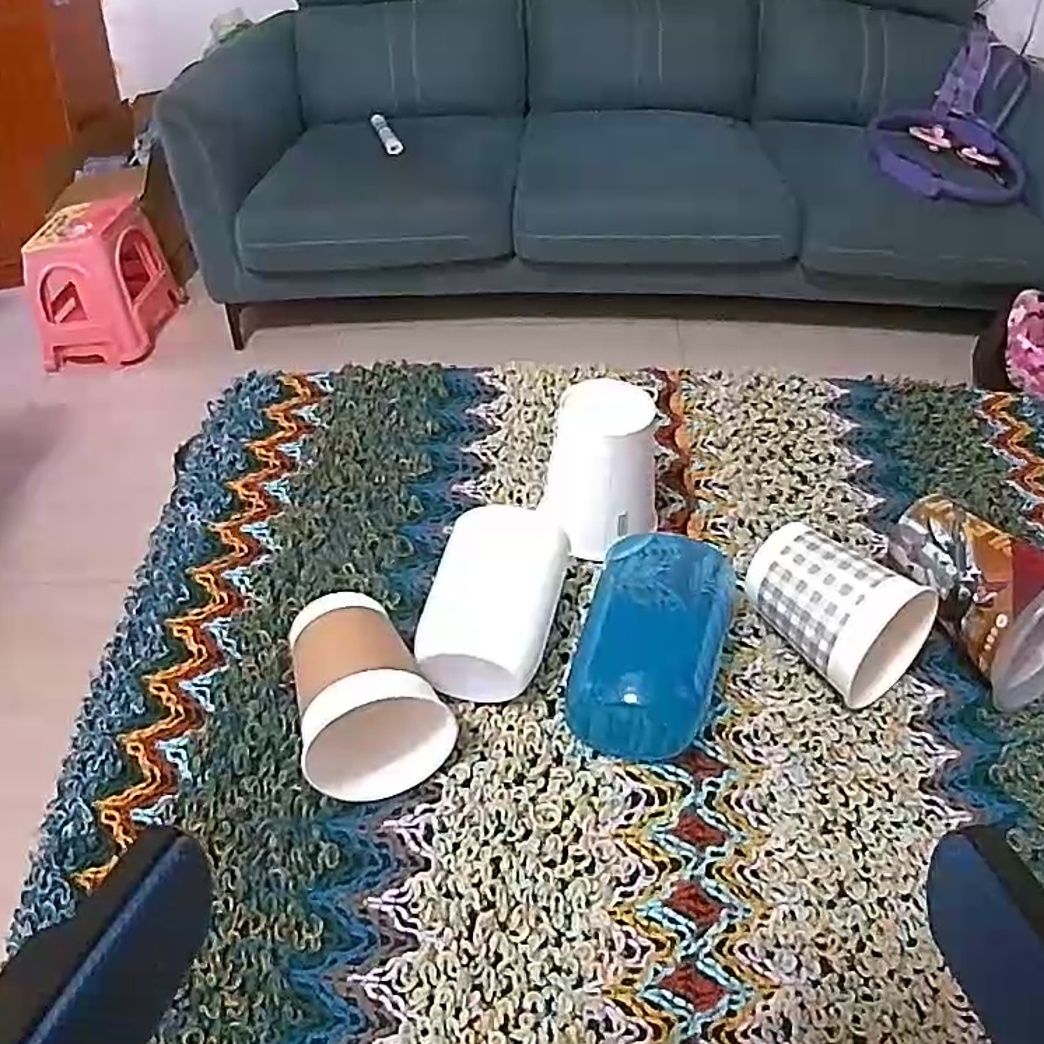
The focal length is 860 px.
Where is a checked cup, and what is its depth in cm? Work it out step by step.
Position in the image: (840, 612)
Edges: (795, 647), (878, 564)
Span in pixels = √((878 - 795)² + (647 - 564)²) = 117 px
Actual span ≈ 5.8 cm
Depth = focal length · actual span / span in pixels = 860 · 5.8 / 117 = 42.6 cm
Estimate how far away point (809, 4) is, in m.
1.69
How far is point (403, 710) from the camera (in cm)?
37.7
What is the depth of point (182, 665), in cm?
44.8
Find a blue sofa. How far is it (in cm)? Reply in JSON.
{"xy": [630, 129], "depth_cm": 178.7}
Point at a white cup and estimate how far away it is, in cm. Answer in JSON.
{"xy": [493, 605], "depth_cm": 41.3}
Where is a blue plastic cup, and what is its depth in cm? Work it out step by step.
Position in the image: (647, 643)
Edges: (626, 761), (673, 533)
Span in pixels = √((673 - 626)² + (761 - 533)²) = 233 px
Actual span ≈ 11.5 cm
Depth = focal length · actual span / span in pixels = 860 · 11.5 / 233 = 42.4 cm
